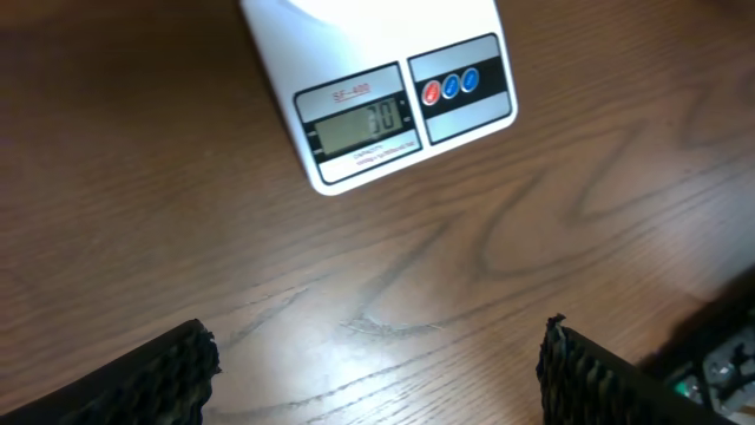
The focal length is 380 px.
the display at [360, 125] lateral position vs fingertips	left 1.2 cm
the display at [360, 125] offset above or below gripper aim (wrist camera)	up 1.9 cm
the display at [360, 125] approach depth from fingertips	15.5 cm
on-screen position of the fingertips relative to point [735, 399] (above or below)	above
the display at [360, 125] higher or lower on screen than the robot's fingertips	higher
